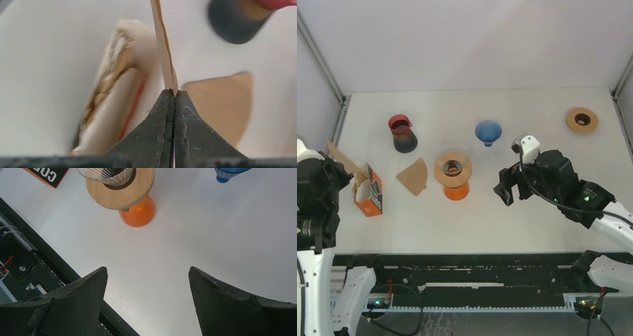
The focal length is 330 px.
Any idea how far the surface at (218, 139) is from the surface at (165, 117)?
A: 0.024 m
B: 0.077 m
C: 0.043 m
A
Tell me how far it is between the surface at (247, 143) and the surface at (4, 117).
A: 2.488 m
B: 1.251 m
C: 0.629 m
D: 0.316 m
D
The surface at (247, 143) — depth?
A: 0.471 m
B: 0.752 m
A
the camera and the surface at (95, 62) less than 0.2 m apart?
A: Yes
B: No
B
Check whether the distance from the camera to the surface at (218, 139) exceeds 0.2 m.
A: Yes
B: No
B
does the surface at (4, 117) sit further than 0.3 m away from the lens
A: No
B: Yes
B
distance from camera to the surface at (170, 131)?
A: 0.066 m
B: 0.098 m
B
